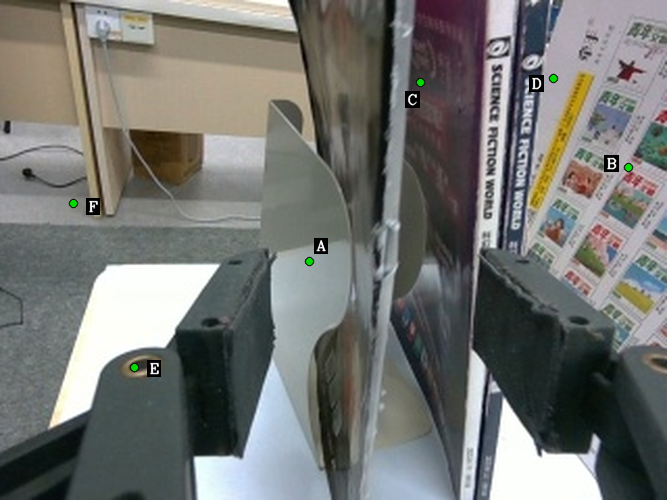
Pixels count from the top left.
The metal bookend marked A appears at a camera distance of 9.0 in.
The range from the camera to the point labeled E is 2.7 in.
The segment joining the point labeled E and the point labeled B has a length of 11.3 in.
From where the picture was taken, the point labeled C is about 7.2 in away.
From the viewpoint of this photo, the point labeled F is 63.9 in away.
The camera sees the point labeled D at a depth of 11.2 in.
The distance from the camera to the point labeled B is 10.2 in.
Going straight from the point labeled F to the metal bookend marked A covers 66.2 in.
